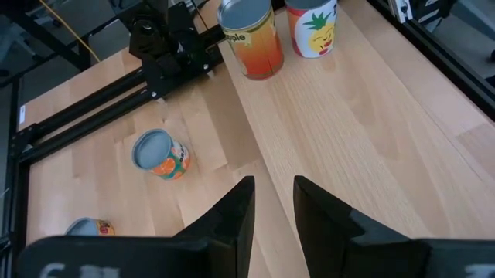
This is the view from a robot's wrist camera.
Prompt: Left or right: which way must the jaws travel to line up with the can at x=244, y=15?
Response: Left

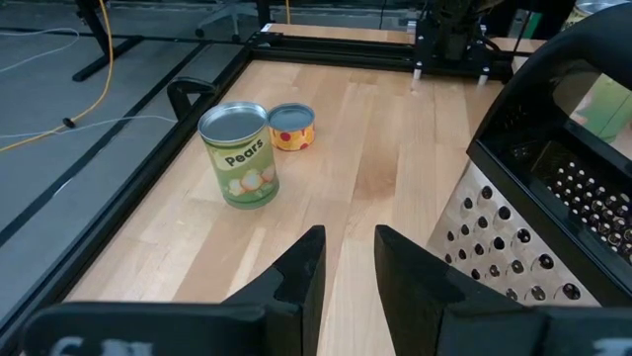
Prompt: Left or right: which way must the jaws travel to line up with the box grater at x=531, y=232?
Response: Right

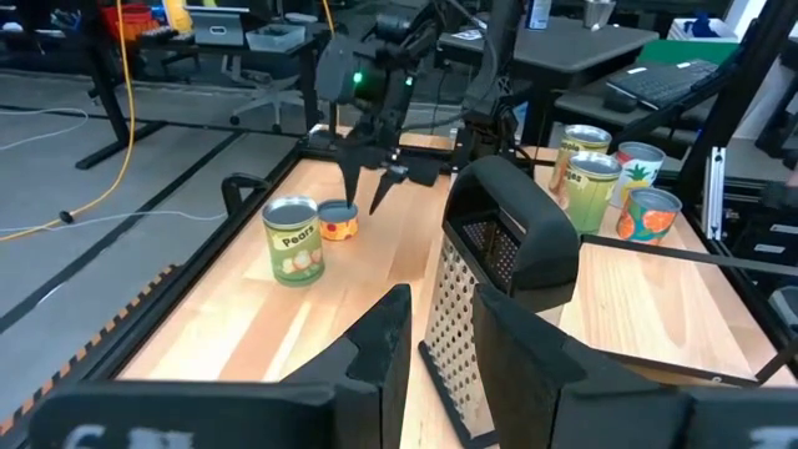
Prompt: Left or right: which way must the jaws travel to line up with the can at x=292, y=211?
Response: Left

